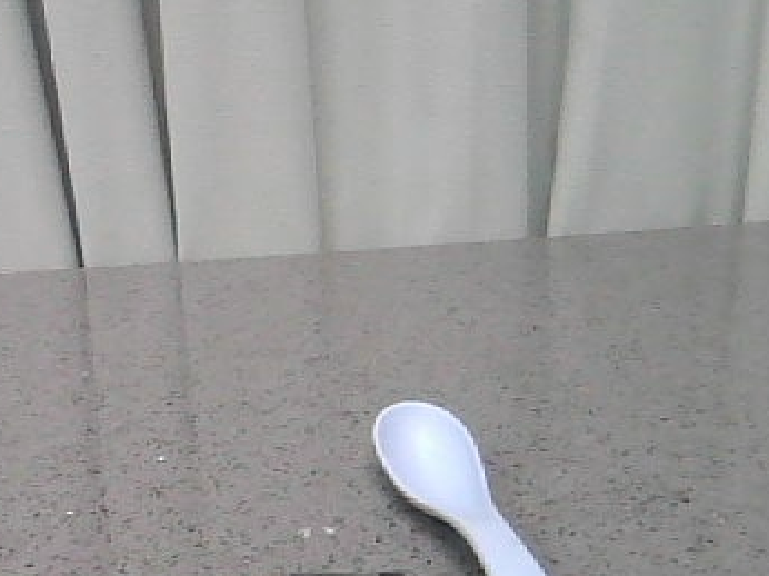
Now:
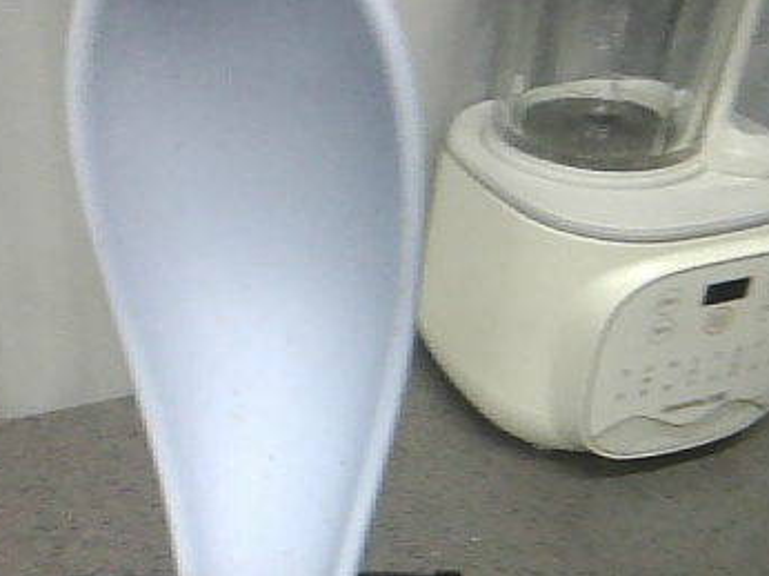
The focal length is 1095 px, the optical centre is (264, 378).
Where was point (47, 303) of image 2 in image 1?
[446, 118]
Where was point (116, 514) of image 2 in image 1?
[511, 301]
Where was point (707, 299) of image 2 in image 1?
out of view
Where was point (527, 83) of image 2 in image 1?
out of view
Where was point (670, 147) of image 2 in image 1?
out of view
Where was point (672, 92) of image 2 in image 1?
out of view
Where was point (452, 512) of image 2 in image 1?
out of view
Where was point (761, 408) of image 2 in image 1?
out of view
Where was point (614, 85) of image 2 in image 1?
out of view
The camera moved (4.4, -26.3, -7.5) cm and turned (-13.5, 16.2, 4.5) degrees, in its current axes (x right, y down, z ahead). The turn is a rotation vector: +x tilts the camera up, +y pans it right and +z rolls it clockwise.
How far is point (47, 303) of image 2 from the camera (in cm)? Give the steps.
Match in image 1: (446, 118)
Lens distortion: small
With the camera's turn undone = (446, 118) rotated by (13.5, -16.2, -4.5) degrees = (102, -178)
Disparity in y = -178 - 303 = -481 px
Pixels from centre = -178 - 378 = -556 px
Depth = (focal length * move down - pixels from centre * move ahead) / disparity = (1095 * (-26.3) - (-556) * (-7.5)) / (-481) = (-28798.5 - 4170) / (-481) = -32968.5 / (-481) = 68.5 cm
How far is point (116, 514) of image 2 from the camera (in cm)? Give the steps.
Match in image 1: (511, 301)
Lens distortion: small
With the camera's turn undone = (511, 301) rotated by (13.5, -16.2, -4.5) degrees = (183, 28)
Disparity in y = 28 - 514 = -486 px
Pixels from centre = 28 - 378 = -350 px
Depth = (focal length * move down - pixels from centre * move ahead) / disparity = (1095 * (-26.3) - (-350) * (-7.5)) / (-486) = (-28798.5 - 2625) / (-486) = -31423.5 / (-486) = 64.7 cm
